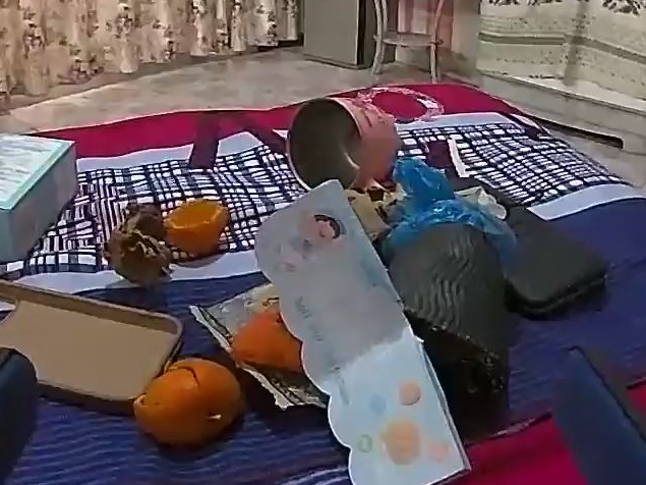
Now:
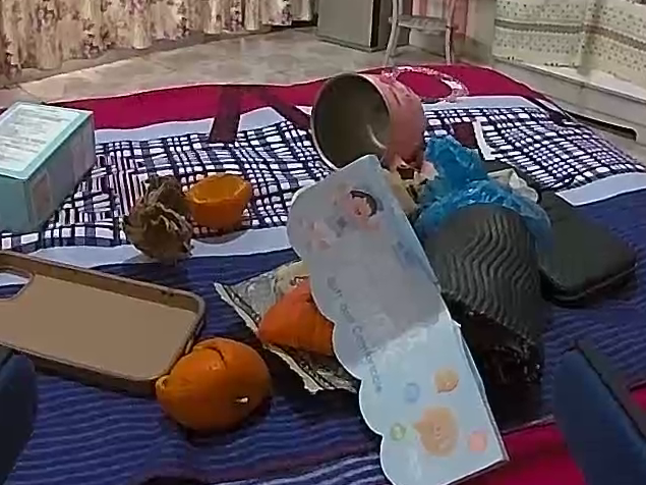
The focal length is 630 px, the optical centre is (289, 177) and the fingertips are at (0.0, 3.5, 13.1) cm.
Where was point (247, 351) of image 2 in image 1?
[220, 370]
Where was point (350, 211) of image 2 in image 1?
[314, 234]
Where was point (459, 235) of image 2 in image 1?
[423, 254]
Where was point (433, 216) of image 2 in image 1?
[401, 236]
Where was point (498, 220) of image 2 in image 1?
[462, 238]
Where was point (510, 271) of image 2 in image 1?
[472, 287]
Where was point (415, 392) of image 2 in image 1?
[381, 406]
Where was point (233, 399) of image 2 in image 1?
[207, 416]
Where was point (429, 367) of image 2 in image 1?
[394, 381]
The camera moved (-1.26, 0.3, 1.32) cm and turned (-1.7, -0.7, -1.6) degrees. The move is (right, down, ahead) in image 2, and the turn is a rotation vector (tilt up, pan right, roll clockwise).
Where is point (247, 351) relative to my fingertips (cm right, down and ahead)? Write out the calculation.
Same point in image 1: (220, 370)
Lens distortion: too large to triangulate
Depth: about 27.1 cm
Right of the camera: about -1.9 cm
Down from the camera: about 7.7 cm
Offset = (right, down, depth) - fingertips = (-1.9, 7.7, 27.1) - (0.0, 3.5, 13.1) = (-1.9, 4.2, 14.0) cm
Would closing now pinch that exact spot? no
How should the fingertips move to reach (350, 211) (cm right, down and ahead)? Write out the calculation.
Same point in image 1: (314, 234)
Lens distortion: small
Corrected for the turn = (314, 234) rotated by (1.7, 0.7, 1.6) degrees = (320, 216)
Disparity in x = 320 - 350 = -30 px
Pixels from centre = 320 - 289 = 31 px
Depth = (focal length * move right - pixels from centre * move ahead) / disparity = (630 * (-1.26) - 31 * 1.32) / (-30) = (-793.8 - 40.92) / (-30) = -834.72 / (-30) = 27.8 cm
Right of the camera = (x - centre x) * depth / focal length = (350 - 289) * 27.8 / 630 = 2.7 cm
Down from the camera = (y - centre y) * depth / focal length = (211 - 177) * 27.8 / 630 = 1.5 cm
Offset = (right, down, depth) - fingertips = (2.7, 1.5, 27.8) - (0.0, 3.5, 13.1) = (2.7, -2.0, 14.7) cm
Would closing now pinch that exact spot? no
